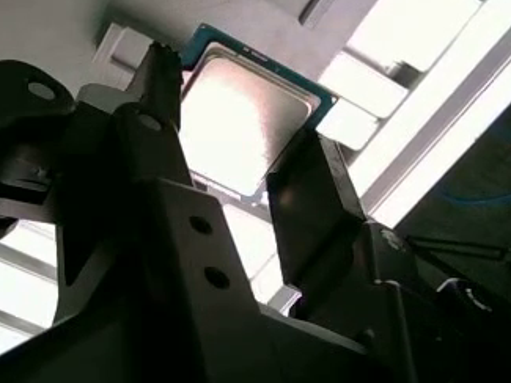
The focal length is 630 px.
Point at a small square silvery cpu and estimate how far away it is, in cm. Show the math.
Position in the image: (246, 104)
Edges: (203, 177), (268, 60)
Span in pixels = √((268 − 203)² + (177 − 60)²) = 134 px
Real span ≈ 3.3 cm
Distance = focal length × real span / span in pixels = 630 × 3.3 / 134 = 15.5 cm
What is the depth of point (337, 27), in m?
0.217
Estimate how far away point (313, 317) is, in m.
0.120
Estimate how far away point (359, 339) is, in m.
0.098
